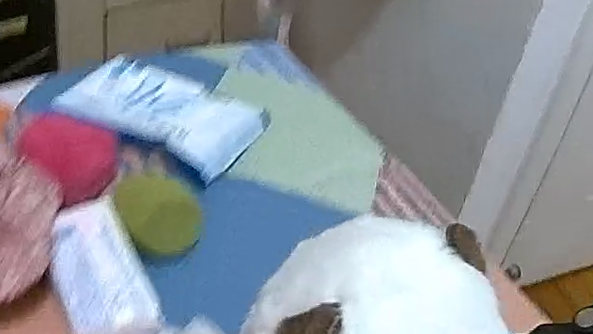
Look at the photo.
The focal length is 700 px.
Q: Which direction of camera yaw, left or right, would bring the green disc closer to the middle of the image?
A: left
Q: If you push the green disc toward the centre of the photo, on which side of it are you, right or left?
A: left
